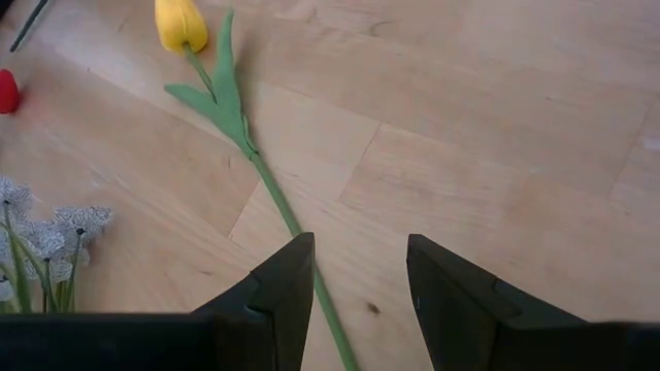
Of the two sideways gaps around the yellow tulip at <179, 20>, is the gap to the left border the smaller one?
yes
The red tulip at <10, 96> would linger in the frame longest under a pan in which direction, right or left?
left
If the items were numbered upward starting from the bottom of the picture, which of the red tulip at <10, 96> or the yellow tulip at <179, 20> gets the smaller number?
the red tulip
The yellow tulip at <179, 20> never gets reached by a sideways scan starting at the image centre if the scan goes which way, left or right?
right
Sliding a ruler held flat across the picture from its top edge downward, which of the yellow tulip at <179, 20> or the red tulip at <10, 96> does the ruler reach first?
the yellow tulip
